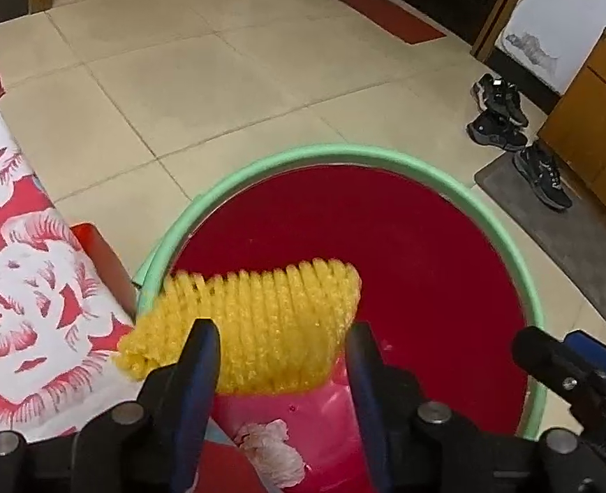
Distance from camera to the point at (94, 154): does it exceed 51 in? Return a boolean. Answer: false
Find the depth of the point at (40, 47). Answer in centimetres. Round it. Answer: The range from the camera to the point at (40, 47) is 110 cm.
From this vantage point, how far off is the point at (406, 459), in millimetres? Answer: The point at (406, 459) sits 71 mm from the camera.
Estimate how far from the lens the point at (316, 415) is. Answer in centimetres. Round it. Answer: Relative to the camera, the point at (316, 415) sits at a depth of 41 cm.
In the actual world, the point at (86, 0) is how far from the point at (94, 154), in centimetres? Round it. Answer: Straight-line distance, the point at (86, 0) to the point at (94, 154): 93 cm.
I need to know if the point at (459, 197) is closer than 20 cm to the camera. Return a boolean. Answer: false
